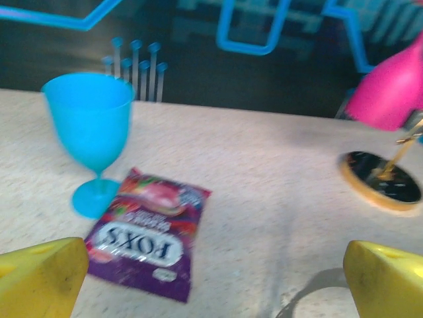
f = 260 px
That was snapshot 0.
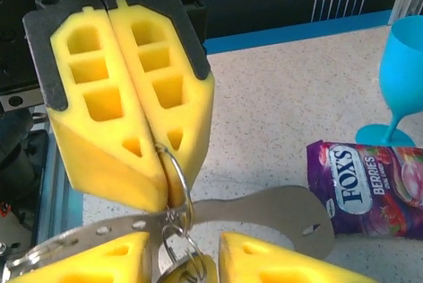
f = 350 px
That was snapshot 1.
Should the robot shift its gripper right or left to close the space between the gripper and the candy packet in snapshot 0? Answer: Left
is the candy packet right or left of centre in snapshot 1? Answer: Right
